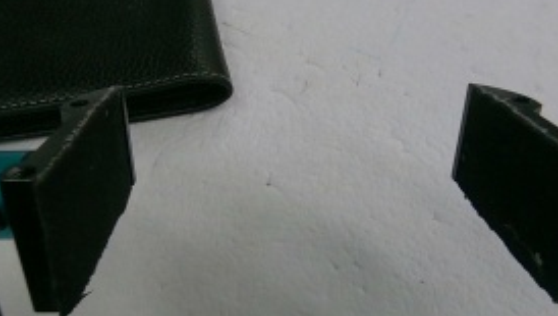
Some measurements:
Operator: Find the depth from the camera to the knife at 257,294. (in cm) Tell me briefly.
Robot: I don't see the knife anywhere in the frame.
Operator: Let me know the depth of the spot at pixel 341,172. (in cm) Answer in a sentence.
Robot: In camera coordinates, the spot at pixel 341,172 has a depth of 14.5 centimetres.
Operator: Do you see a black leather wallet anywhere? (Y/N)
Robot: Y
